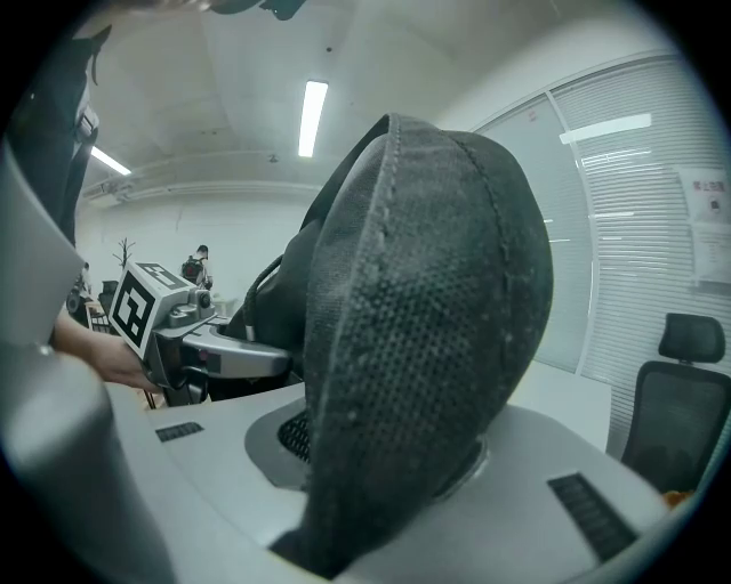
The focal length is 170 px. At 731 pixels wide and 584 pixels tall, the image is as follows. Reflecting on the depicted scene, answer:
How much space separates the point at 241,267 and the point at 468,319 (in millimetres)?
3621

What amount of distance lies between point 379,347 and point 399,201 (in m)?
0.056

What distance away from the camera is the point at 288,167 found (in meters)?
2.312

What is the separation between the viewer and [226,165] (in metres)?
2.000

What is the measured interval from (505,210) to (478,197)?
1.5 cm

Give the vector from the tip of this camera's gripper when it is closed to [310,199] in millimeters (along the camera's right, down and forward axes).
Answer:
(-1117, -1872, 3007)

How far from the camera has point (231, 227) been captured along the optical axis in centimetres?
262.4

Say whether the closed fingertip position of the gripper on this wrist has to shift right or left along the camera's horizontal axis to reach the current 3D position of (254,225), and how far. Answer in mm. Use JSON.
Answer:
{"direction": "left", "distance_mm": 2092}

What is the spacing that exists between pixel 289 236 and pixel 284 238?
97mm

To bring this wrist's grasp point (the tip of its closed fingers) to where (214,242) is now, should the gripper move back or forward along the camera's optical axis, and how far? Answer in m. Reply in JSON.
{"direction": "forward", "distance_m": 2.427}

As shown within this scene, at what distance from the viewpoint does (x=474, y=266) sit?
0.057 metres

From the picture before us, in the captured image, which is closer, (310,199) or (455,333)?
(455,333)

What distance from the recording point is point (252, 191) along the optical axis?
2.559 metres

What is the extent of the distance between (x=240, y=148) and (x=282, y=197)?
1.182m

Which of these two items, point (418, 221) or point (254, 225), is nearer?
point (418, 221)

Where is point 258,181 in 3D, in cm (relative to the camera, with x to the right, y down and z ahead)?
(-187.7, -188.9, 242.6)

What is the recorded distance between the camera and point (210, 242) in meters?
2.508

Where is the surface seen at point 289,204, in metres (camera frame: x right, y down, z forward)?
(-1.490, -1.657, 2.981)

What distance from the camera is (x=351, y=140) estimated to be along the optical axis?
224.9cm

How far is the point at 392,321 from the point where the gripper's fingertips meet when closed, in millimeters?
67

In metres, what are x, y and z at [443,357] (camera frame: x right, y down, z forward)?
(0.027, 0.023, 0.055)

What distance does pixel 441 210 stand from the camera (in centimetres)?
6.1

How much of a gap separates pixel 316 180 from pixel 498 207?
3.470m

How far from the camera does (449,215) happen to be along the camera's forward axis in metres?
0.060

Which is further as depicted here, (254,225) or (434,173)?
(254,225)
